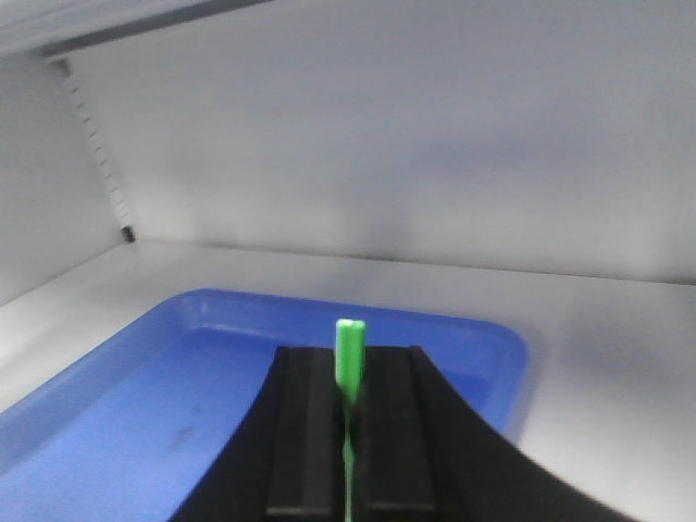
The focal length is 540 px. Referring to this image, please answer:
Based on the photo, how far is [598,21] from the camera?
1.228 ft

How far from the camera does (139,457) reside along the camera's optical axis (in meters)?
0.352

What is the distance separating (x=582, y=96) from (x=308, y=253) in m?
0.337

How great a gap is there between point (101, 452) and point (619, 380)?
1.113 ft

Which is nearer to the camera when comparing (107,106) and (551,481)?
(551,481)

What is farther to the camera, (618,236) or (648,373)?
(618,236)

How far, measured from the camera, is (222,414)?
37.4 cm

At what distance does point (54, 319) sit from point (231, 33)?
356mm

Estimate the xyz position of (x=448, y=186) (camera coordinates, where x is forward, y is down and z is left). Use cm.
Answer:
(49.3, -5.3, -9.4)

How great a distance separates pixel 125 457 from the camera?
355mm

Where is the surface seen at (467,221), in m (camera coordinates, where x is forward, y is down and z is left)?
(0.499, -0.021, -0.112)

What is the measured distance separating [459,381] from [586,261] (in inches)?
7.03

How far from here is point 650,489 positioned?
0.873ft

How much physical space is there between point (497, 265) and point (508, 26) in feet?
0.689

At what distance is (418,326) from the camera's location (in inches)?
14.93

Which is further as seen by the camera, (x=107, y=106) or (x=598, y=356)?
(x=107, y=106)

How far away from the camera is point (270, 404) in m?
0.092

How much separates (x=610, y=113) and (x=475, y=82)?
0.104m

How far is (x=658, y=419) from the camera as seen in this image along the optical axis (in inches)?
11.95

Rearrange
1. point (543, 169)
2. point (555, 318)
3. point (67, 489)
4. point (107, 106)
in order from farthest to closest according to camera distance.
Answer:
point (107, 106), point (543, 169), point (555, 318), point (67, 489)

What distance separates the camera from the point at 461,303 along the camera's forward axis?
45.4cm

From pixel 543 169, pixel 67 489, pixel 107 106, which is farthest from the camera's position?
pixel 107 106

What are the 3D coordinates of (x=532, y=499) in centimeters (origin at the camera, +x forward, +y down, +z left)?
(6.3, 3.0, -2.2)
